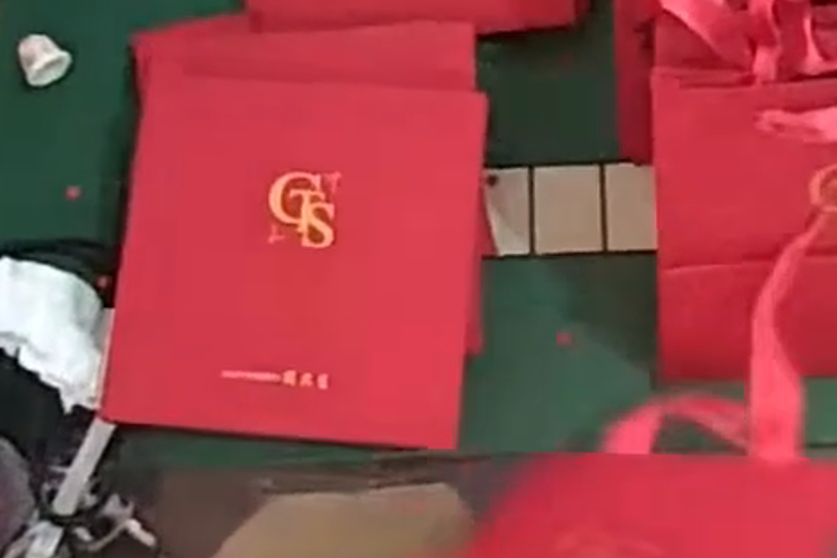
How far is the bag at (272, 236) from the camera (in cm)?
47.3
